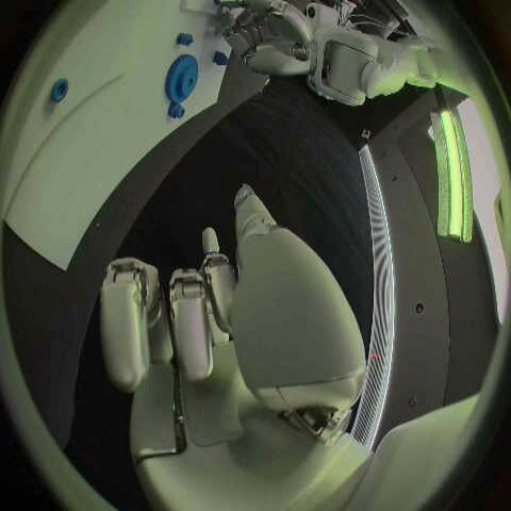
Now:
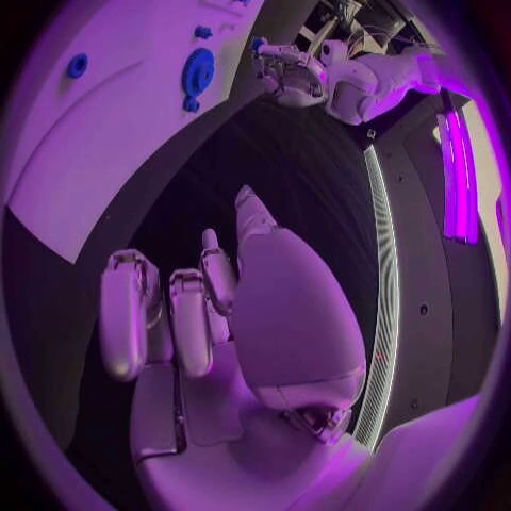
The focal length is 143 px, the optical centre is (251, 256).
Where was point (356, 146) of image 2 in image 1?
[350, 146]
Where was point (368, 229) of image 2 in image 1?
[363, 228]
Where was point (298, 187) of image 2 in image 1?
[291, 188]
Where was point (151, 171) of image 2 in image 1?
[139, 177]
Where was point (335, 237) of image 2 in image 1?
[329, 237]
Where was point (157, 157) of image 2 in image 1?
[144, 163]
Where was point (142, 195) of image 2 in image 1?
[130, 200]
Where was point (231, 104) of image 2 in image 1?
[220, 107]
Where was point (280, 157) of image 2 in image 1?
[273, 158]
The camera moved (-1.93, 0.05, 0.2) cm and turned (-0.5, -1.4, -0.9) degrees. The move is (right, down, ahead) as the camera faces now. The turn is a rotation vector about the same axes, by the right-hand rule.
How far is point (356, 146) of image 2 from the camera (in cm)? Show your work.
Match in image 1: (350, 146)
Lens distortion: too large to triangulate
Depth by eye ≈ 183.2 cm
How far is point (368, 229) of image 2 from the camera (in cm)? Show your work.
Match in image 1: (363, 228)
Lens distortion: too large to triangulate
Depth by eye ≈ 116.9 cm
